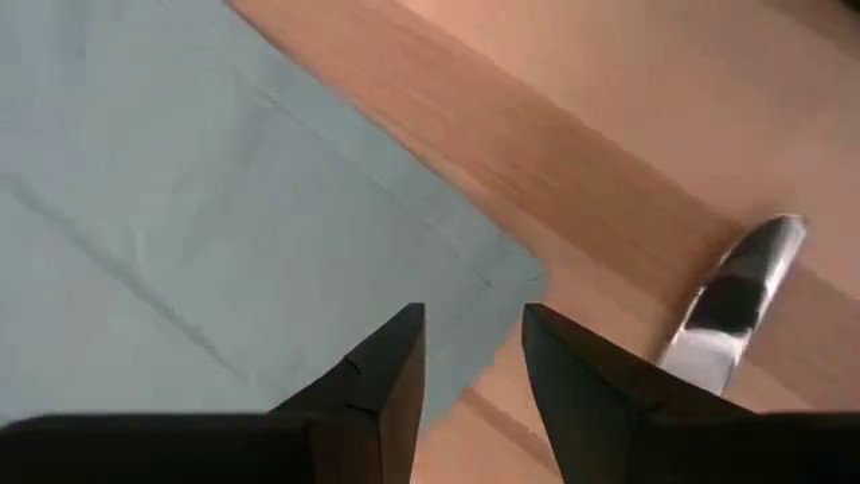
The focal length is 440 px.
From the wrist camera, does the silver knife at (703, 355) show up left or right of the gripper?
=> right
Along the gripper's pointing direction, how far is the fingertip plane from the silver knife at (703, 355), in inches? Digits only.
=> 0.5
